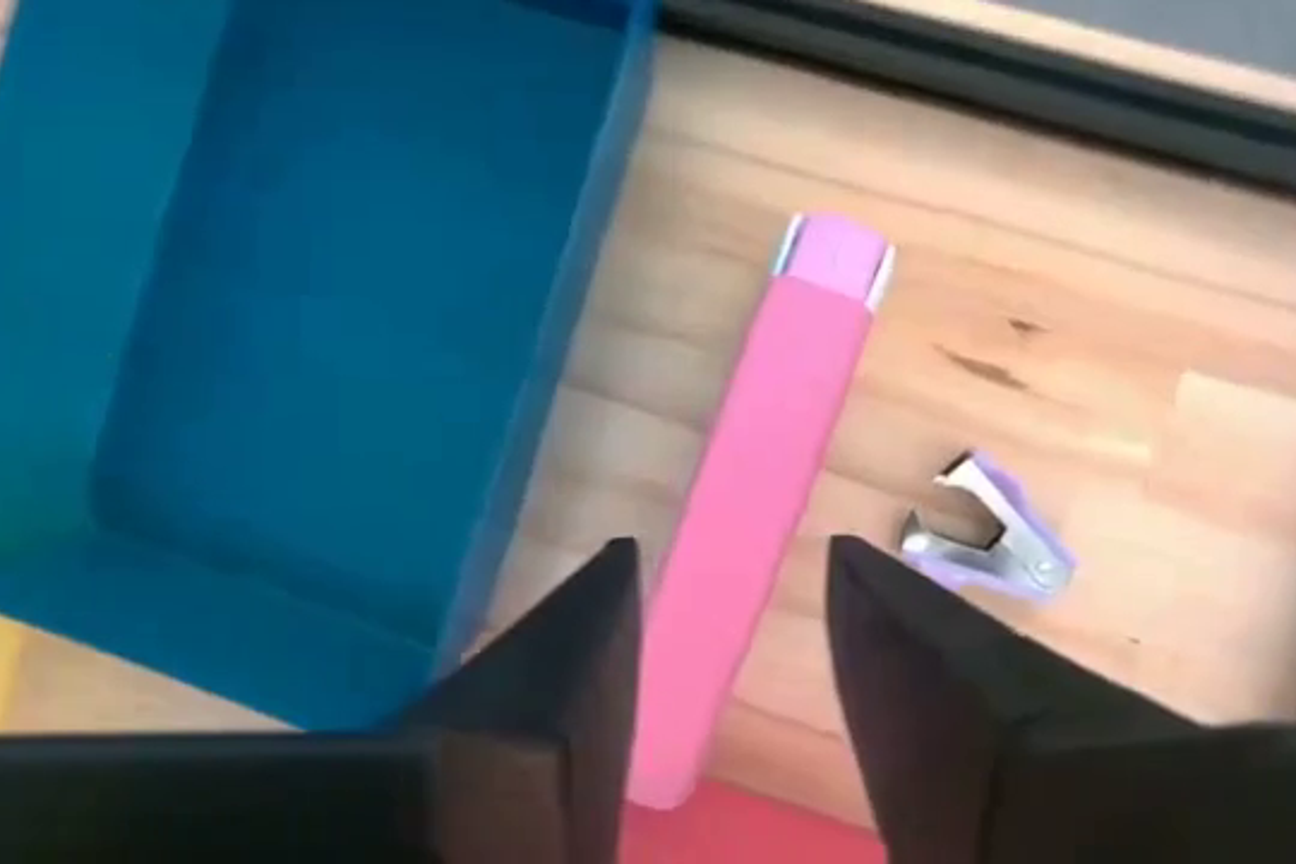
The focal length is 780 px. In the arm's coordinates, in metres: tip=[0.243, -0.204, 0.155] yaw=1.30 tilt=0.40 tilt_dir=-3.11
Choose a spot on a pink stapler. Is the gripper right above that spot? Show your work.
Pink stapler: at (786, 392)
Going straight down, the gripper lands at: (753, 509)
Error right in the image ≈ 0.010 m
Error up in the image ≈ 0.035 m
Image right, in the arm's axes = (cos(yaw), sin(yaw)) = (cos(1.30), sin(1.30)) = (0.267, 0.964)
Image up, in the arm's axes = (-sin(yaw), cos(yaw)) = (-0.964, 0.267)
Move = error right × image right + error up × image up = 0.010 × (0.267, 0.964) + 0.035 × (-0.964, 0.267) = (-0.031, 0.019) m
Goal = tip + move = (0.243, -0.204) + (-0.031, 0.019) = (0.212, -0.185) m
Length of the move = √((-0.031)² + 0.019²) = 0.036 m
Lined up (within 0.02 m)? 0.036 ≥ 0.02, so no
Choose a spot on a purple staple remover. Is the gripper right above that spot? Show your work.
Purple staple remover: at (1026, 562)
Going straight down, the gripper lands at: (753, 509)
Error right in the image ≈ 0.088 m
Error up in the image ≈ -0.019 m
Image right, in the arm's axes = (cos(yaw), sin(yaw)) = (cos(1.30), sin(1.30)) = (0.267, 0.964)
Image up, in the arm's axes = (-sin(yaw), cos(yaw)) = (-0.964, 0.267)
Move = error right × image right + error up × image up = 0.088 × (0.267, 0.964) + (-0.019) × (-0.964, 0.267) = (0.042, 0.080) m
Goal = tip + move = (0.243, -0.204) + (0.042, 0.080) = (0.285, -0.124) m
Length of the move = √(0.042² + 0.080²) = 0.090 m
Lined up (within 0.02 m)? 0.090 ≥ 0.02, so no
